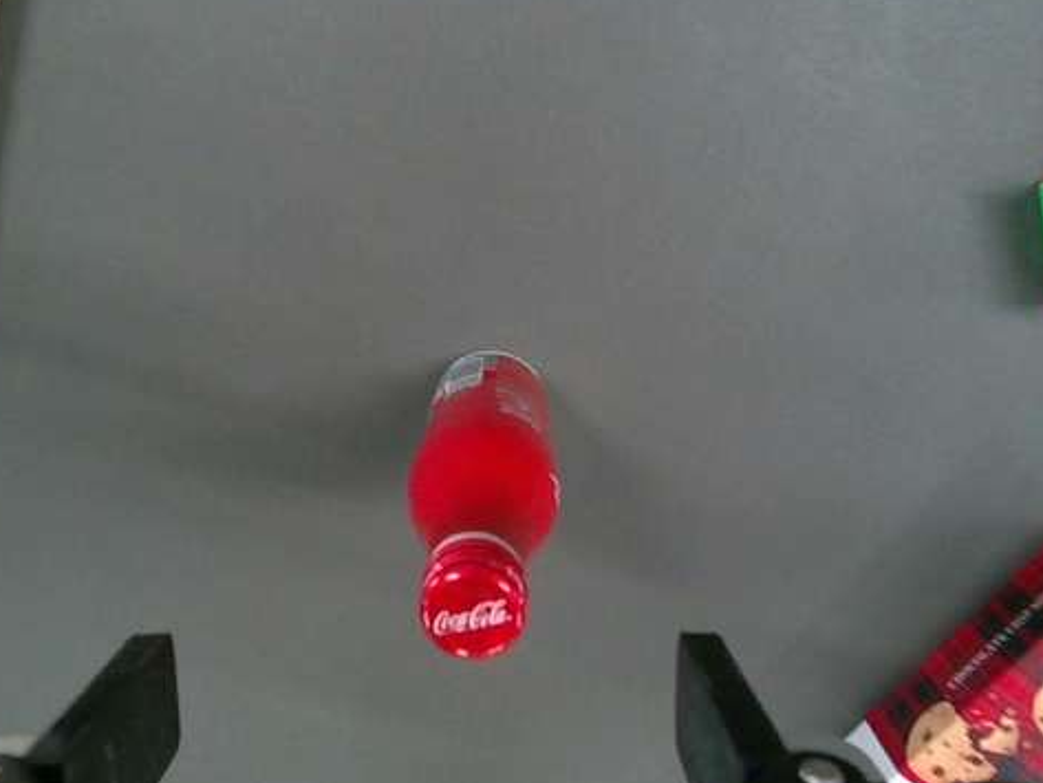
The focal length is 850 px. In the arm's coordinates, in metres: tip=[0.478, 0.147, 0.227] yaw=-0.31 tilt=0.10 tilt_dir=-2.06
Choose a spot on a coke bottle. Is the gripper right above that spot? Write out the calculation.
Coke bottle: pixel (484, 490)
Where the gripper would land: (454, 400)
Error right in the image ≈ 0.012 m
Error up in the image ≈ -0.013 m
Image right, in the arm's axes = (cos(yaw), sin(yaw)) = (cos(-0.31), sin(-0.31)) = (0.952, -0.305)
Image up, in the arm's axes = (-sin(yaw), cos(yaw)) = (0.305, 0.952)
Move = error right × image right + error up × image up = 0.012 × (0.952, -0.305) + (-0.013) × (0.305, 0.952) = (0.007, -0.016) m
Goal = tip + move = (0.478, 0.147) + (0.007, -0.016) = (0.485, 0.131) m
Length of the move = √(0.007² + (-0.016)²) = 0.017 m
Lined up (within 0.02 m)? 0.017 < 0.02, so yes
